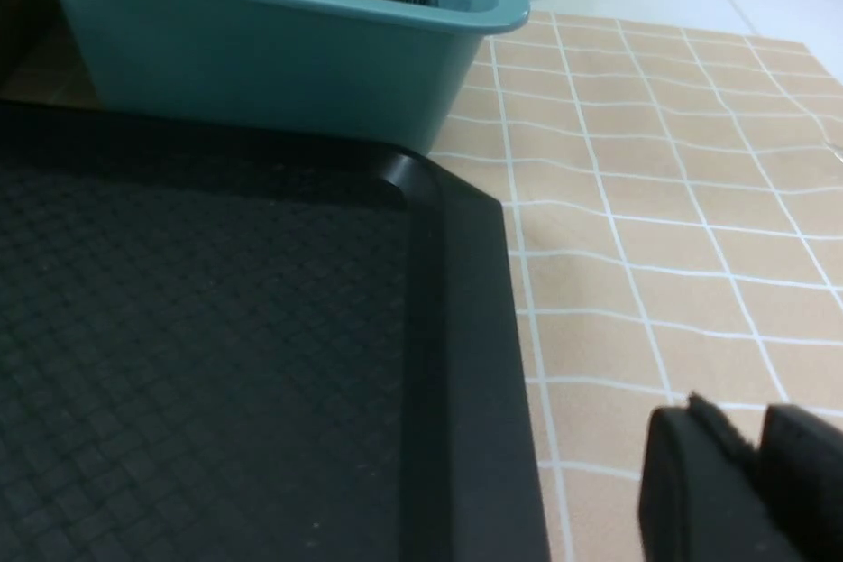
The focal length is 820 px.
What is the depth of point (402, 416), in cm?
27.4
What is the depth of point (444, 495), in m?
0.226
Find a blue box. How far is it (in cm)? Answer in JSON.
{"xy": [215, 46], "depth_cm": 34.9}
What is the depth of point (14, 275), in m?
0.306
